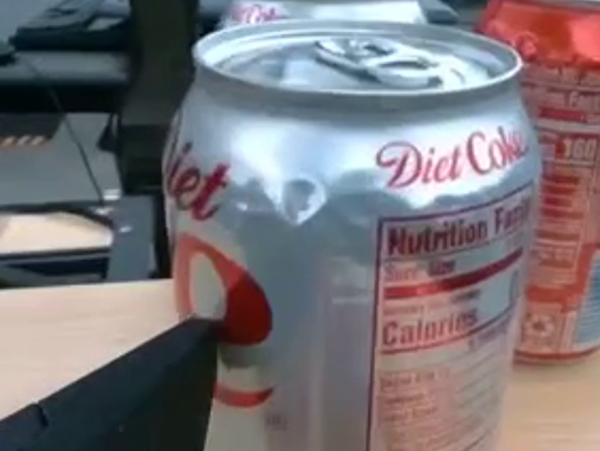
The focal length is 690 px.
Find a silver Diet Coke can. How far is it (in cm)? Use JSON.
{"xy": [367, 281], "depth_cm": 10.4}
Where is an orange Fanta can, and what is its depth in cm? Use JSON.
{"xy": [590, 156], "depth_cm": 19.7}
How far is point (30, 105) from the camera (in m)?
0.862
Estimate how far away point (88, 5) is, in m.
1.049
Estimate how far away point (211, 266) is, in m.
0.108
